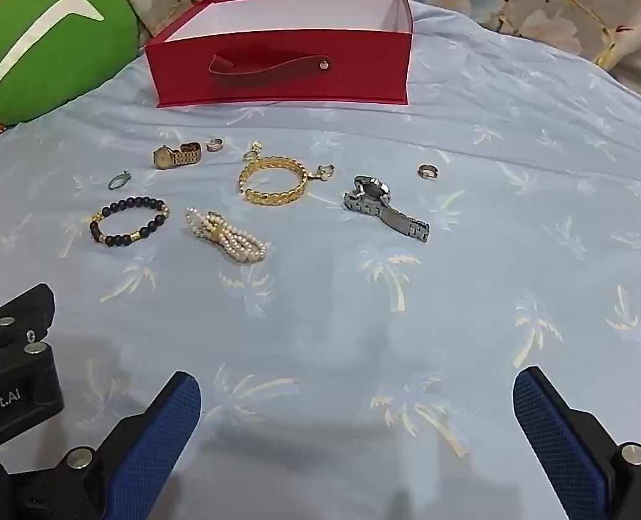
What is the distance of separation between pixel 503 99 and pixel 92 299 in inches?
20.61

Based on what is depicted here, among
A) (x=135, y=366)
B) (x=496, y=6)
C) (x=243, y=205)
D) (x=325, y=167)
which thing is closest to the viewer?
(x=135, y=366)

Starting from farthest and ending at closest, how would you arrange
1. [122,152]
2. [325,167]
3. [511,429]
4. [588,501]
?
[122,152] → [325,167] → [511,429] → [588,501]

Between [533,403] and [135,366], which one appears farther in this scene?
[135,366]

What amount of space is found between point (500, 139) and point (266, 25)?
1.485 feet

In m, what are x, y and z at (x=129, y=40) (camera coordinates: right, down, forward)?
(-0.374, -0.414, 0.581)

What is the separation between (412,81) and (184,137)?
0.307 m

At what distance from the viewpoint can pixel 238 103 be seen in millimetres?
439

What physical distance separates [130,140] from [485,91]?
1.517 ft

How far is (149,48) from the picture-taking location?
1.295 ft

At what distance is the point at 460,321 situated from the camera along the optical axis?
0.716 ft

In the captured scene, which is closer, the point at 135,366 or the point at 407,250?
the point at 135,366

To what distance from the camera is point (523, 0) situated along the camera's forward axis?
0.502 meters

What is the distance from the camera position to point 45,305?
129mm

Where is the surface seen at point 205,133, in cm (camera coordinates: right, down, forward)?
(-12.4, -13.3, 38.2)

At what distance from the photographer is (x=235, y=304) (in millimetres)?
234

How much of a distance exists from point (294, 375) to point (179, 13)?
71.9 centimetres

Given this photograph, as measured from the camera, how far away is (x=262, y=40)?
38.2 cm

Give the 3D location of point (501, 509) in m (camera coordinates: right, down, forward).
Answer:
(0.083, 0.119, 0.140)

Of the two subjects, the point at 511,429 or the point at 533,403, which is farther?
the point at 511,429

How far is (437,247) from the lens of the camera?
0.262 metres

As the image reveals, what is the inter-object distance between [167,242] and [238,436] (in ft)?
0.522

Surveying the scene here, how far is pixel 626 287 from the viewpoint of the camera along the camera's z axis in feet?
0.751
